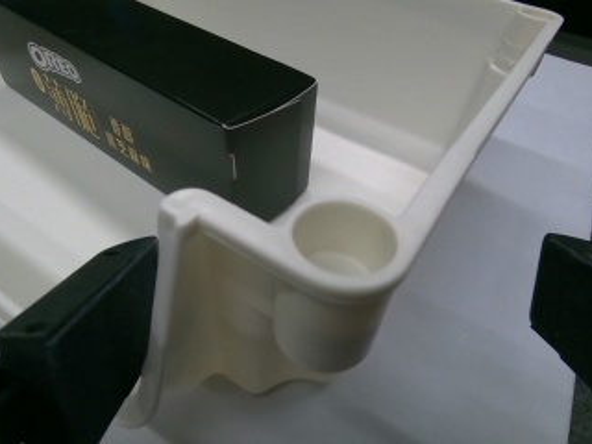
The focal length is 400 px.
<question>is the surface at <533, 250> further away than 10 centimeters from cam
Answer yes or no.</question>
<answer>yes</answer>
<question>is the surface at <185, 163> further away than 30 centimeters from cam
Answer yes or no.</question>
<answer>no</answer>
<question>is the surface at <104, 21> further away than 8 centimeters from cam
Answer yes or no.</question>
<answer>yes</answer>
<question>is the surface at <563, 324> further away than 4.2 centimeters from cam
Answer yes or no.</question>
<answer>yes</answer>
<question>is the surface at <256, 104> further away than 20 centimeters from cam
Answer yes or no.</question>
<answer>no</answer>
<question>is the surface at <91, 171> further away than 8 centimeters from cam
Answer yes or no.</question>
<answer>yes</answer>
